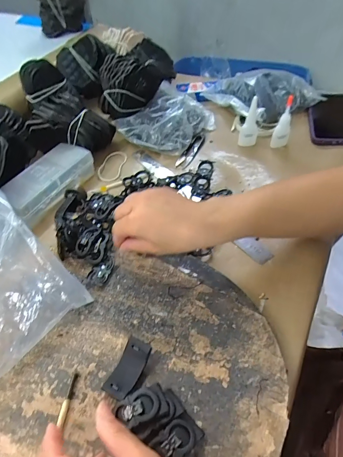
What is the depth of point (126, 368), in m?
0.297
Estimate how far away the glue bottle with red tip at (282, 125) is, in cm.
52.0
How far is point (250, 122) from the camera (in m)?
0.517
